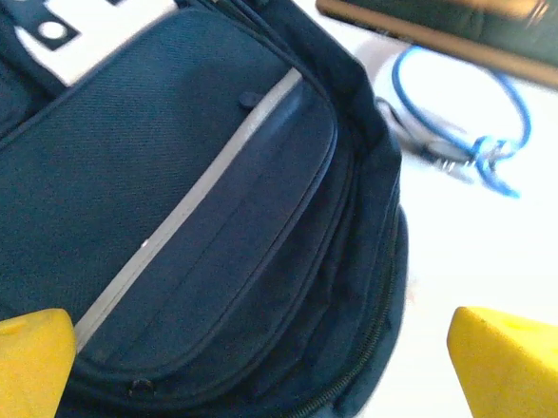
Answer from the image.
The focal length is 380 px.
Query: Suppose I mirror this picture across its vertical axis. Would the brown-covered book near x=485, y=13 then appear on the right or left?
Result: Left.
Query: If this photo were rotated 360 degrees, which side would the brown-covered book near x=485, y=13 be on, left or right?
Result: Right.
